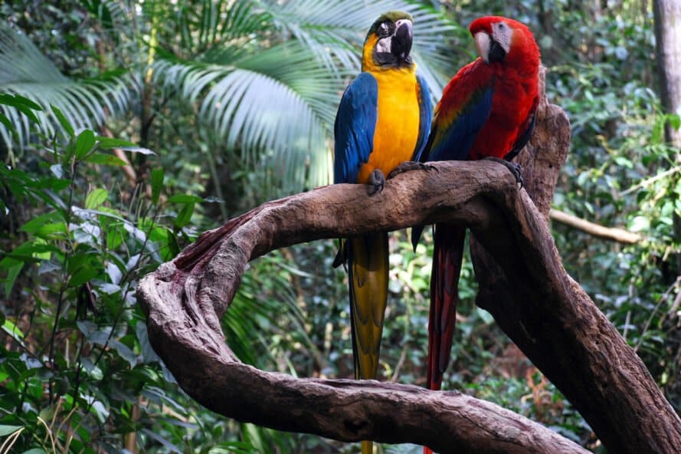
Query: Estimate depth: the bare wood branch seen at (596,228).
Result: 9.8ft
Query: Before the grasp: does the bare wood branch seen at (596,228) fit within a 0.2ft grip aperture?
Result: yes
